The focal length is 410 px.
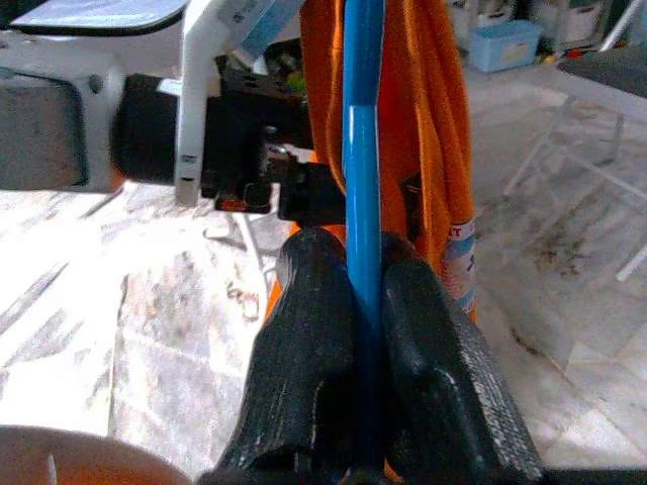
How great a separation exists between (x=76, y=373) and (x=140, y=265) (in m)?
0.373

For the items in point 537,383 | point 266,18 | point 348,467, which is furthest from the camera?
point 537,383

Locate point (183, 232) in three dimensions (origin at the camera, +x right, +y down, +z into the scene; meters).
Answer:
(-0.464, -0.022, 1.374)

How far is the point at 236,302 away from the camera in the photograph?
1098mm

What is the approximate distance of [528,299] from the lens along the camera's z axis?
95.0 centimetres

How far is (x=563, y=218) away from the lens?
3.681 feet

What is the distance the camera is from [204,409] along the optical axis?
88.0 centimetres

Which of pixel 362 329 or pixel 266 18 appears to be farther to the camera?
pixel 266 18

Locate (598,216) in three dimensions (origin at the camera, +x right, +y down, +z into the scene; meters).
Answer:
(0.753, -0.062, 1.109)

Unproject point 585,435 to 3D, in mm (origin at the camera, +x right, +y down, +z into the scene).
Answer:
(475, 354, 737)

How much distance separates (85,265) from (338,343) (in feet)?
4.874

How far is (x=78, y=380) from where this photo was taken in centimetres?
99.0

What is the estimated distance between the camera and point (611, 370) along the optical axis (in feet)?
2.666

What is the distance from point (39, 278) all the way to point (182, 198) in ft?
4.672

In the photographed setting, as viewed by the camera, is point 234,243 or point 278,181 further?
point 234,243

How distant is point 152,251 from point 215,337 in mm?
468

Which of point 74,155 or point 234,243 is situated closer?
point 74,155

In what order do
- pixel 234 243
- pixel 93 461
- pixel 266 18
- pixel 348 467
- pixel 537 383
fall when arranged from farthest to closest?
pixel 234 243 > pixel 537 383 > pixel 93 461 > pixel 266 18 > pixel 348 467

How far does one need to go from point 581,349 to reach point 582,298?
0.444 ft

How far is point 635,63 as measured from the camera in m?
0.923

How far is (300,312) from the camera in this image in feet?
0.213

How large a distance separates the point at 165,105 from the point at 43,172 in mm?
55

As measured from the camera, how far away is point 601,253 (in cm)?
101.9
